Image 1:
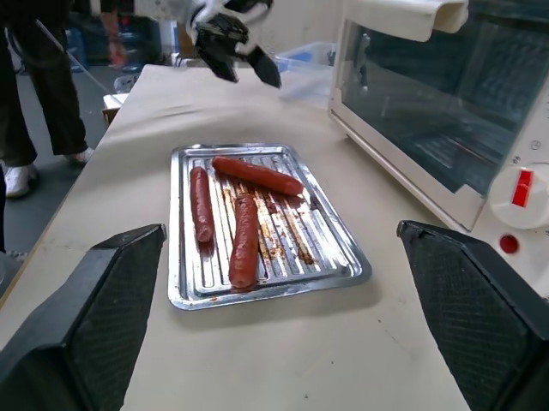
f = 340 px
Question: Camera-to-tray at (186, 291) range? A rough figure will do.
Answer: about 23 cm

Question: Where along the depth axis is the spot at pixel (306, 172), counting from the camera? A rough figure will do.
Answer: about 38 cm

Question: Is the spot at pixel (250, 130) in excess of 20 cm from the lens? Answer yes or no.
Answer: yes

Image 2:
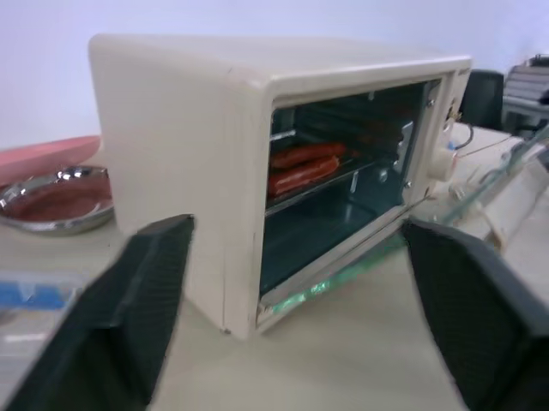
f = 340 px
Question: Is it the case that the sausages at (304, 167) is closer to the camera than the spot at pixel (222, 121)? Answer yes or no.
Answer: no

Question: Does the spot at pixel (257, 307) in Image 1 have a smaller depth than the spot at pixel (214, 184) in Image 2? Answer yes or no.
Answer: no

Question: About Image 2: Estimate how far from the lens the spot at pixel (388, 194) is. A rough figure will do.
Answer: about 42 cm

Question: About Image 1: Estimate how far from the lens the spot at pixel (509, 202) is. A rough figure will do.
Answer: about 22 cm

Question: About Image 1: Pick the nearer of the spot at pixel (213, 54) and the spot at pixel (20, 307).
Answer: the spot at pixel (20, 307)

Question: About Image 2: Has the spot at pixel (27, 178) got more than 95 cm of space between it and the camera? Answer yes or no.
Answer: no

